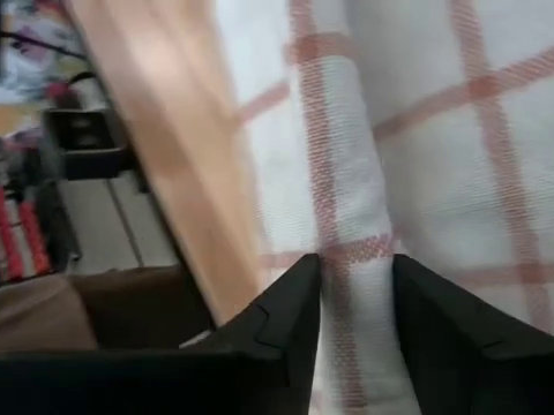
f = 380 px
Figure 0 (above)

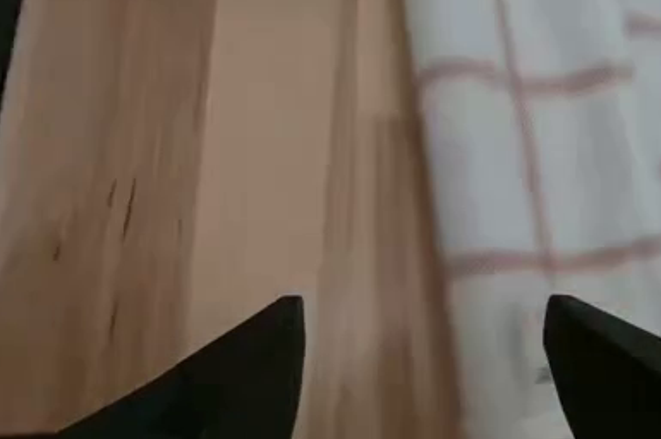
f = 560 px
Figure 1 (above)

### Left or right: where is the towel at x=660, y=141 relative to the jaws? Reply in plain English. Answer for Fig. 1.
Right for the towel at x=660, y=141.

